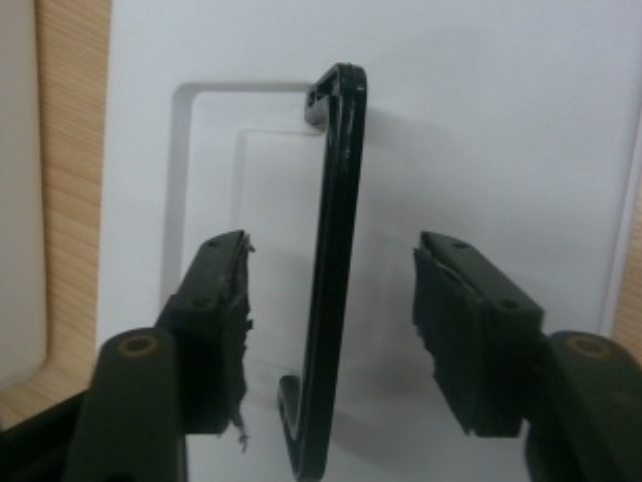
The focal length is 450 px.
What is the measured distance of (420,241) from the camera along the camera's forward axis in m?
0.134

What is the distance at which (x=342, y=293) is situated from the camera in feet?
0.359

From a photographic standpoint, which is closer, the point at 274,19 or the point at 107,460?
the point at 107,460

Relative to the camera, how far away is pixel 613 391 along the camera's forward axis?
0.061 meters

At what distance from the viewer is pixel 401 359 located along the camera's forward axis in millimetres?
143

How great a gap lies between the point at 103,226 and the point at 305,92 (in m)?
0.097

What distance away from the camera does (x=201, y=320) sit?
73 mm

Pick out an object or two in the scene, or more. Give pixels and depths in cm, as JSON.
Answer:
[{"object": "lid", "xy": [501, 117], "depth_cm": 13.0}]

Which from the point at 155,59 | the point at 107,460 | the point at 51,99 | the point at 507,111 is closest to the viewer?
the point at 107,460

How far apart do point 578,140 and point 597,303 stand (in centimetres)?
4.5

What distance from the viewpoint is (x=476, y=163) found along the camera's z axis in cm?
13.3

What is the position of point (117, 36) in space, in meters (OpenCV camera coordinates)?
(-0.078, -0.078, 0.167)

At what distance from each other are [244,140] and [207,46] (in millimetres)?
35

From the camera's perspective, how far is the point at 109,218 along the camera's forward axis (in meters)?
0.176

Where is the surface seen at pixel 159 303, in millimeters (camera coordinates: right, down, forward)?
(-63, 24, 172)

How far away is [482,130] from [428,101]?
0.018m

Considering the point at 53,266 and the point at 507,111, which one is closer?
the point at 507,111

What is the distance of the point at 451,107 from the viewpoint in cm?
13.4
